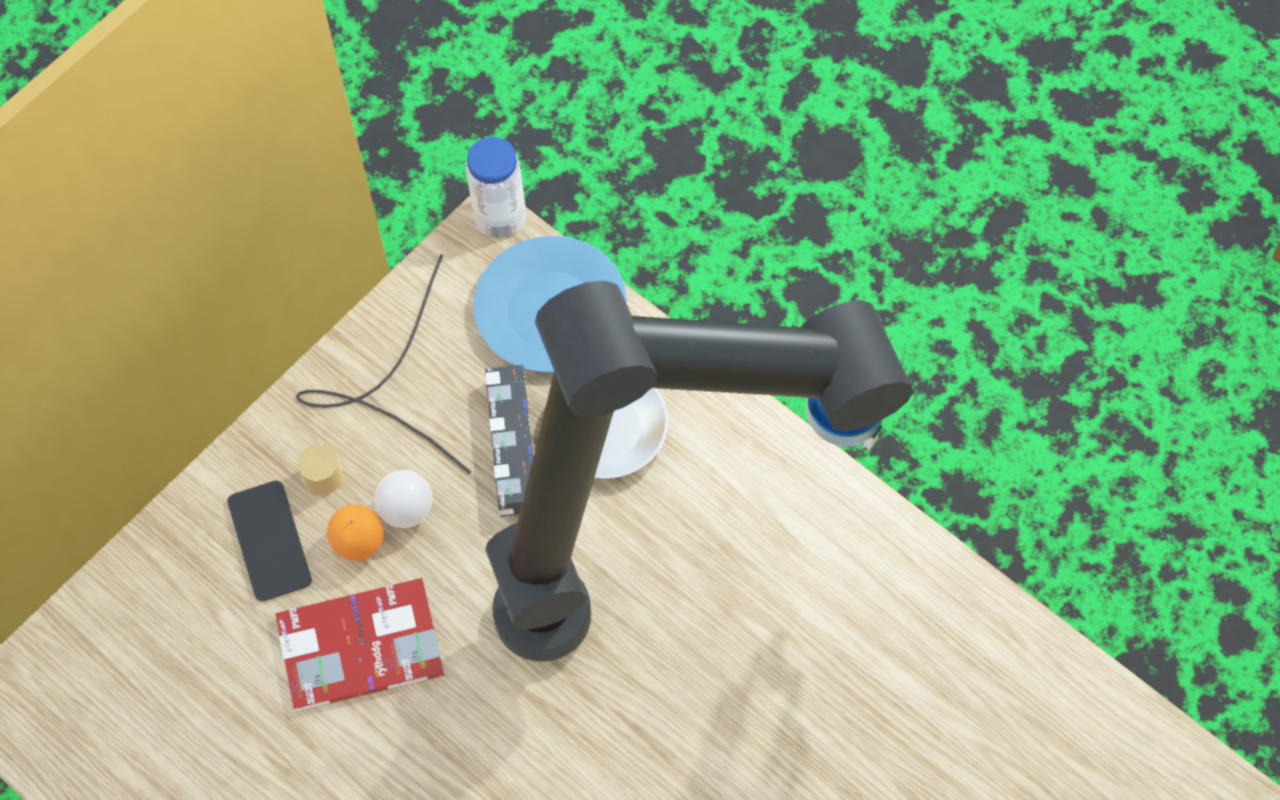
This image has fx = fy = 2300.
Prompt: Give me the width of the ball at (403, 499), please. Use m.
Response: ~0.07m.

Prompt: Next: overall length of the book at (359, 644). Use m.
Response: ~0.18m.

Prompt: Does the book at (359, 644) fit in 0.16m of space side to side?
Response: Yes.

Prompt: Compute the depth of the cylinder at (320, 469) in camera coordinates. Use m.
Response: ~2.74m.

